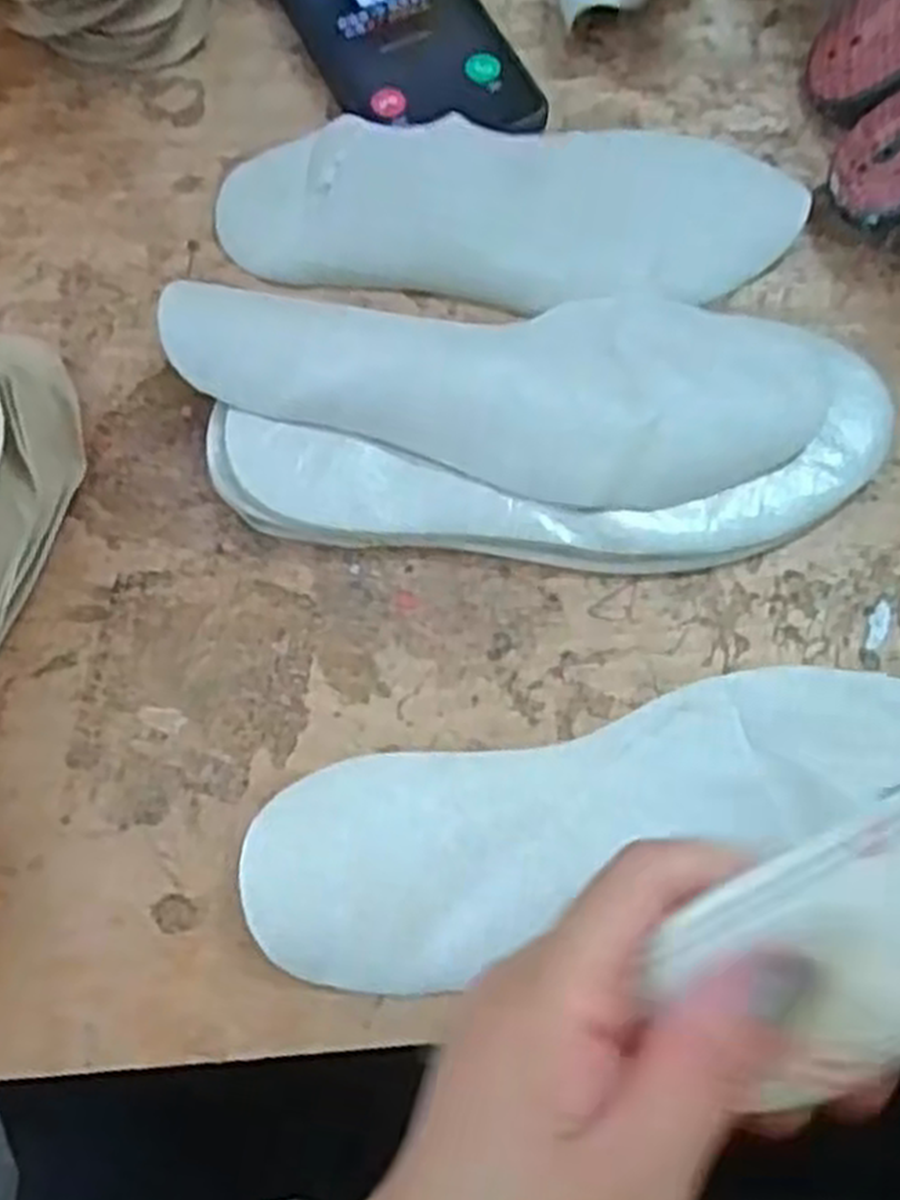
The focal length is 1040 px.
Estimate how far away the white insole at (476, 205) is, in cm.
42.1
